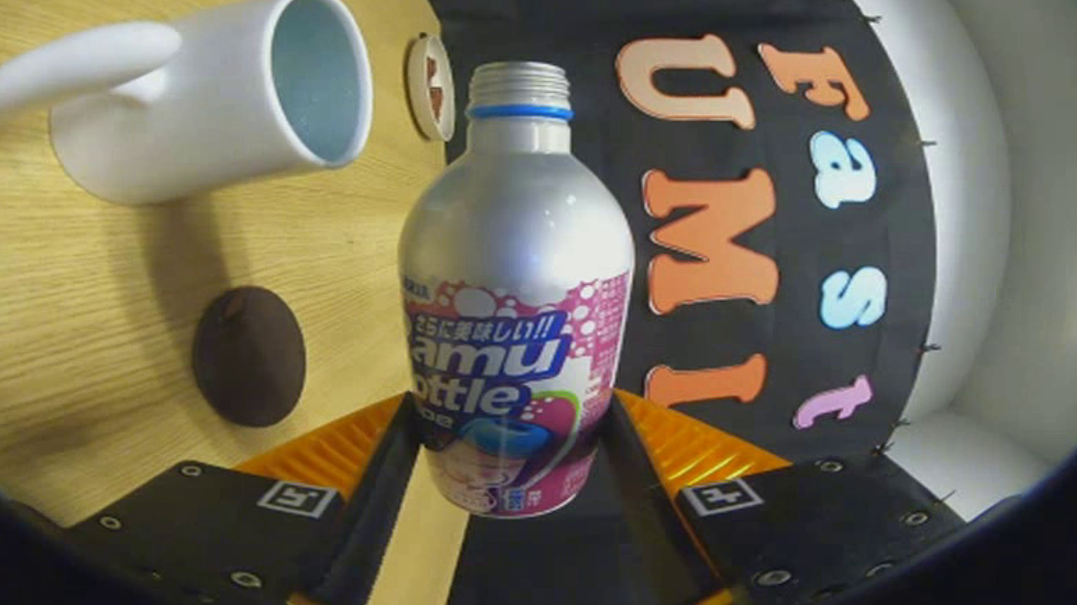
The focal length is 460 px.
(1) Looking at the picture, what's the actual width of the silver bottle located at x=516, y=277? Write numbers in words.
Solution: fifty-eight millimetres
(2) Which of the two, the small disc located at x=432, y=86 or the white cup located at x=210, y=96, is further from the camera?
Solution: the small disc
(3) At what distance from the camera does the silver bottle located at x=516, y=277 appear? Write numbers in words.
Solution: one hundred one millimetres
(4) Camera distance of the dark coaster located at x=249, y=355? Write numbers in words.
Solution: two hundred twenty-one millimetres
